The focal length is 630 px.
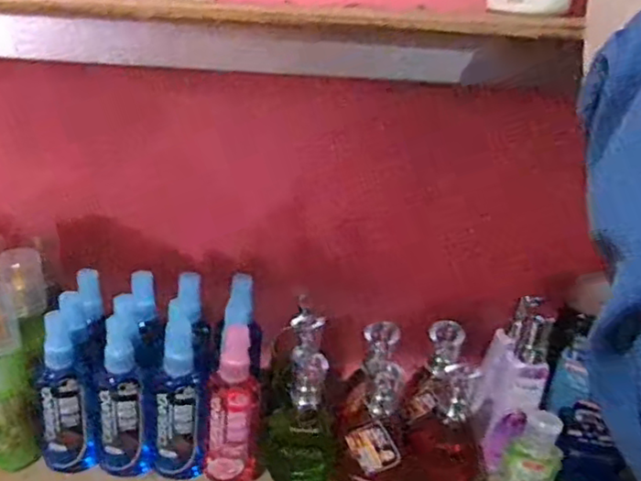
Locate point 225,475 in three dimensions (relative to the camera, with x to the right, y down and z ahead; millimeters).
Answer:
(-80, 197, 504)

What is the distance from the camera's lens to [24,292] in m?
0.485

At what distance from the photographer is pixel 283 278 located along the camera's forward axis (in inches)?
25.02

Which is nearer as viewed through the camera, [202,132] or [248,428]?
[248,428]

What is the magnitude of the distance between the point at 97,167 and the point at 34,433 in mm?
264

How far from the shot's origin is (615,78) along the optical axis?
0.904 feet

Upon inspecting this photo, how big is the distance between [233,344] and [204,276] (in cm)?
17.5

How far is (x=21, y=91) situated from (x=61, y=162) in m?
0.075

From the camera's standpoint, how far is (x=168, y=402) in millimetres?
472

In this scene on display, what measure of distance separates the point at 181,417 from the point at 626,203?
346 mm

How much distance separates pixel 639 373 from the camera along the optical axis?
303 millimetres

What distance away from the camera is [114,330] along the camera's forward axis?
465 millimetres

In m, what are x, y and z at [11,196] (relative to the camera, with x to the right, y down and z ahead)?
(-0.309, -0.046, 0.592)

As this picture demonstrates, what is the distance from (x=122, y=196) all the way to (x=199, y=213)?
80 millimetres

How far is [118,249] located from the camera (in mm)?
626

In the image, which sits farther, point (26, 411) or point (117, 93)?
point (117, 93)

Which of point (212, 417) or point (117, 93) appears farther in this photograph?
point (117, 93)

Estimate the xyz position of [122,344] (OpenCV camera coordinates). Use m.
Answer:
(-0.154, 0.079, 0.463)

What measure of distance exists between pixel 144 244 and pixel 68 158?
4.45 inches

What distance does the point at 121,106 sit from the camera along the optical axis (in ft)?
1.920

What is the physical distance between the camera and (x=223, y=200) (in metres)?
0.615
